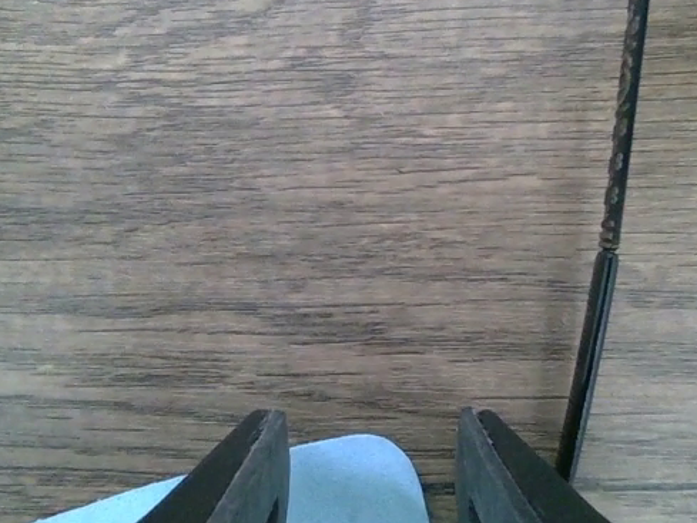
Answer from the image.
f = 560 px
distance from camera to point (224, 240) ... 10.8 cm.
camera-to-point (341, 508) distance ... 10.2 cm.
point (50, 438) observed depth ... 11.0 cm.
